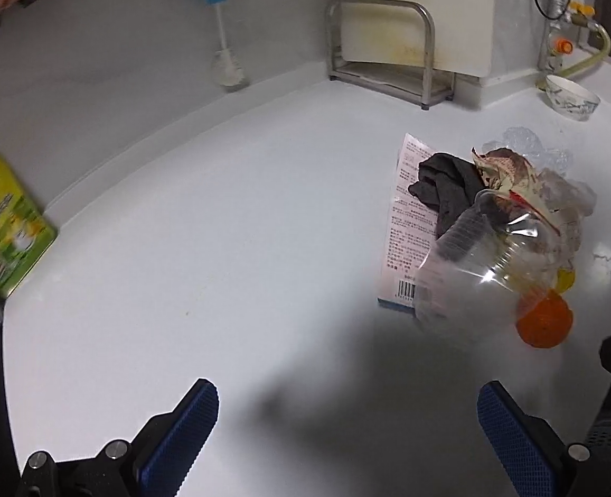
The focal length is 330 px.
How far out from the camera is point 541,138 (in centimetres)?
37.0

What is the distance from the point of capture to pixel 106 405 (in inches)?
7.84

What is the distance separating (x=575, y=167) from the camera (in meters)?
0.318

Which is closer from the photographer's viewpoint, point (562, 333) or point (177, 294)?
point (562, 333)

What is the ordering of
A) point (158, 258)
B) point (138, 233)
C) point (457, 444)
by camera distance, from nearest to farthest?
point (457, 444)
point (158, 258)
point (138, 233)

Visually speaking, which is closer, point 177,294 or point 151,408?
point 151,408

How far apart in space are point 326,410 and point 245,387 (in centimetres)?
5.7

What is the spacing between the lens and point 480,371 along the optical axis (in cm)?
17.8

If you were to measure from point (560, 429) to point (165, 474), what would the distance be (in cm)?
22.3

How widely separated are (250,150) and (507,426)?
1.311 ft

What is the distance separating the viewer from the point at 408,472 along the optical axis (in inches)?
5.72

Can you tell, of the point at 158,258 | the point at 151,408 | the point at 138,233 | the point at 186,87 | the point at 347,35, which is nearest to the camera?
the point at 151,408

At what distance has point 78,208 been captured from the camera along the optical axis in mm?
395

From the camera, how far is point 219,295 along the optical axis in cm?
25.3

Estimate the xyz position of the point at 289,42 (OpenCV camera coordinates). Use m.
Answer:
(-0.039, -0.355, 0.474)

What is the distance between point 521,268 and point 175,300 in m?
0.262

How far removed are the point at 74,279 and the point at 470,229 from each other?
395mm

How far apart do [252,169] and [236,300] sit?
18.0 centimetres

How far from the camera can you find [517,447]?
0.210 ft

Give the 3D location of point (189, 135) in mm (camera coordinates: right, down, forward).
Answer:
(-184, -179, 463)

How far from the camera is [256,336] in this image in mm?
223

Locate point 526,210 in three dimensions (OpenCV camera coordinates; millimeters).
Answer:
(129, -27, 159)

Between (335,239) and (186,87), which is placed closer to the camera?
(335,239)
